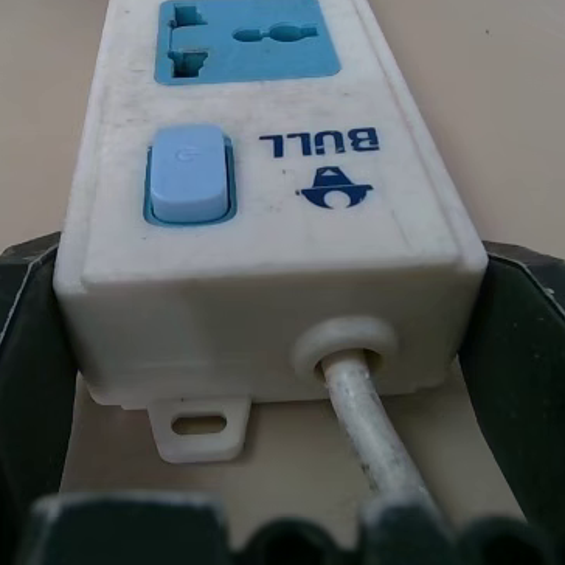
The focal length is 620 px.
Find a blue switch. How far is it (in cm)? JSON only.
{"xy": [187, 162], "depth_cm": 8.5}
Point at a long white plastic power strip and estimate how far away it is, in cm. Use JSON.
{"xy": [267, 221], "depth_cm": 8.1}
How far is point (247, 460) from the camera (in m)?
0.096
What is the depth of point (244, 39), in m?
0.122
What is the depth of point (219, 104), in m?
0.100
